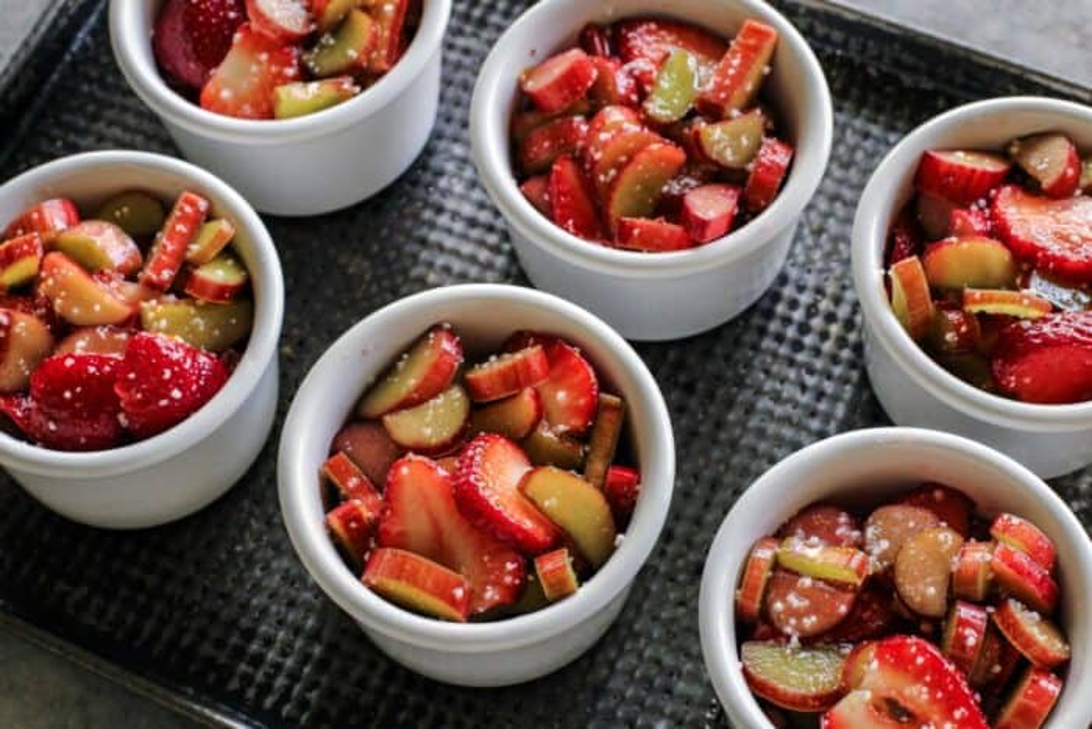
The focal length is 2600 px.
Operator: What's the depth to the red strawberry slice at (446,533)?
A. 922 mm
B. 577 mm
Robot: B
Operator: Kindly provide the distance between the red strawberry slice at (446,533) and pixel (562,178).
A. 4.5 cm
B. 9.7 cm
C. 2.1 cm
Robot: B
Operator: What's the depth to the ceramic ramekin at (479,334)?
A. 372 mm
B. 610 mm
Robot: B
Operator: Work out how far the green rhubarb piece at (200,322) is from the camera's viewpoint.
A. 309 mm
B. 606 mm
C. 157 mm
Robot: B
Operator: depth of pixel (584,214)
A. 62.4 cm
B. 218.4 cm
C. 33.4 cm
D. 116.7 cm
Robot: A
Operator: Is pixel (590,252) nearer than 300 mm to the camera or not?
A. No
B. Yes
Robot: A
